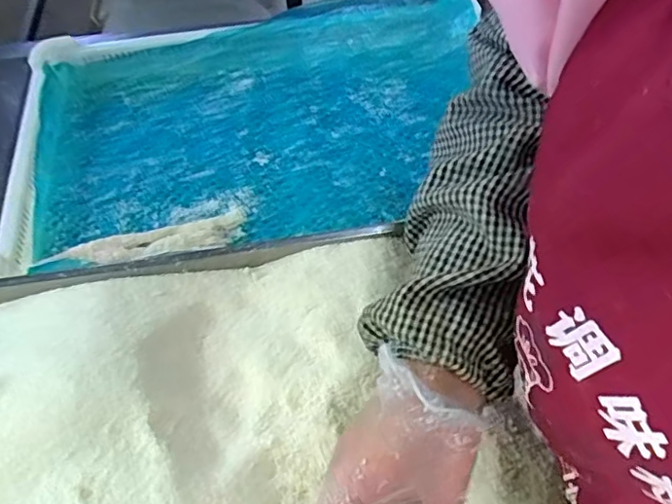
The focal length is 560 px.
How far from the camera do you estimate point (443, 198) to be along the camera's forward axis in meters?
0.335

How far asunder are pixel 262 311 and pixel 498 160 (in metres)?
0.253

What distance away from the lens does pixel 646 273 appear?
190 millimetres

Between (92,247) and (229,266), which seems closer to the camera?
(229,266)

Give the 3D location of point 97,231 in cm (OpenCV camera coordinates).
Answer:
(-25.7, -2.3, 61.7)

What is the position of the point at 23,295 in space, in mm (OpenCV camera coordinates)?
(-271, 37, 500)

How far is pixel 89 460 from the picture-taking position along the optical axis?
0.403 m

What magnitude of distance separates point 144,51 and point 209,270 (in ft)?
1.306

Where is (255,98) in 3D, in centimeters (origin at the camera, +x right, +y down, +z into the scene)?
(-10.5, -20.1, 73.8)

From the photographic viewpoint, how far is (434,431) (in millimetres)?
304

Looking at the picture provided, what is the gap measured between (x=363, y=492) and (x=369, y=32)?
65.7 cm

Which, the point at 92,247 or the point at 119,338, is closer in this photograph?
the point at 119,338

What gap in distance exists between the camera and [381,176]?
651mm

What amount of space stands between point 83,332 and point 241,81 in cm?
42.7

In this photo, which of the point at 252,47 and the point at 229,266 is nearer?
the point at 229,266

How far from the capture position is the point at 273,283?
507mm

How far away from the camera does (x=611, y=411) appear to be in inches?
8.58

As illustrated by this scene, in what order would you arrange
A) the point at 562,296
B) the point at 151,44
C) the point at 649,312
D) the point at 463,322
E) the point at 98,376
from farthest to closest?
the point at 151,44, the point at 98,376, the point at 463,322, the point at 562,296, the point at 649,312

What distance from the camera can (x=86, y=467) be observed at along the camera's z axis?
1.316ft

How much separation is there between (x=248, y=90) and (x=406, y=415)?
56.3 centimetres

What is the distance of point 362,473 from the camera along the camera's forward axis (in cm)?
29.5

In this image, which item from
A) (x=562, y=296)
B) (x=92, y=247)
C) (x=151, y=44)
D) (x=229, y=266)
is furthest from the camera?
(x=151, y=44)

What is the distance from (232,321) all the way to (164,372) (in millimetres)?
73
